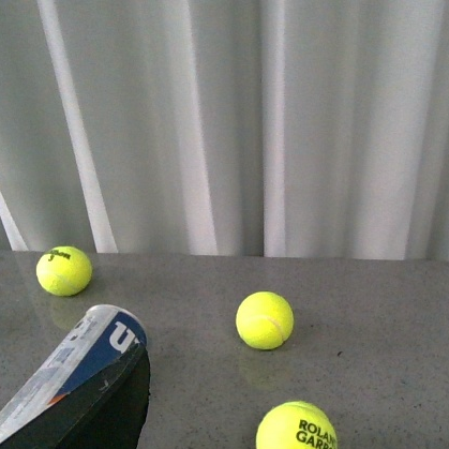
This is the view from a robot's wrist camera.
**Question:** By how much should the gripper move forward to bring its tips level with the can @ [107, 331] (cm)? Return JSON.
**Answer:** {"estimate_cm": 24.9}

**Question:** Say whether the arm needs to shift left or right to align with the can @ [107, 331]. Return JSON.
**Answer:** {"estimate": "left"}

